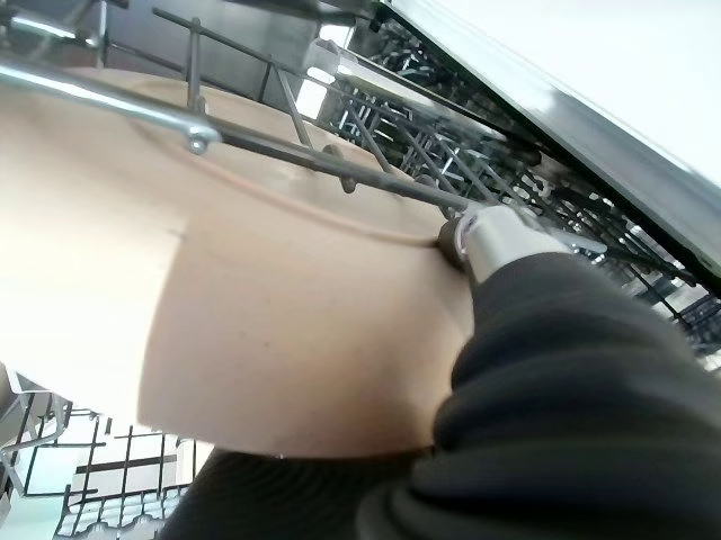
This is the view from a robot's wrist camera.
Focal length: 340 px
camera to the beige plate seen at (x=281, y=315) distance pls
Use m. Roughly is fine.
0.08 m
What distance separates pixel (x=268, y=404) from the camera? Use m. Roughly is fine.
0.07 m
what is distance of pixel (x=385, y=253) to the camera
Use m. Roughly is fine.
0.09 m
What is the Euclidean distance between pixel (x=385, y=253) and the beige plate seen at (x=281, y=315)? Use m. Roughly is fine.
0.03 m
